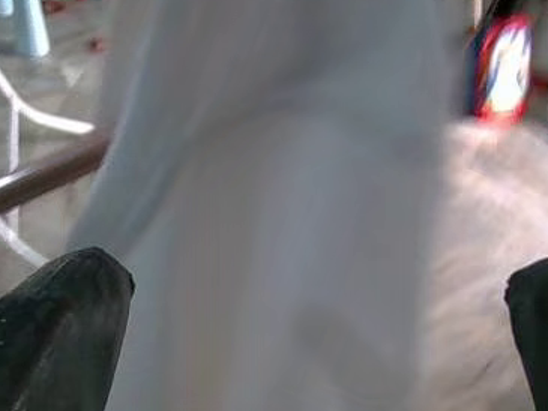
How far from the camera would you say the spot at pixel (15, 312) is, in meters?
It's 0.073 m away.
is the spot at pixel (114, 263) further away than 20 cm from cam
No
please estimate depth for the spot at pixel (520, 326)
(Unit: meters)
The camera is 0.098 m from the spot at pixel (520, 326).
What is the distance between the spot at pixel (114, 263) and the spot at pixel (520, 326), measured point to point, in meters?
~0.066 m
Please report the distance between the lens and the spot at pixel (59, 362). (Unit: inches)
About 2.7 in from the camera.
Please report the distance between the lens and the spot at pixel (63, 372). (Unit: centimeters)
It's 6.9 cm away.
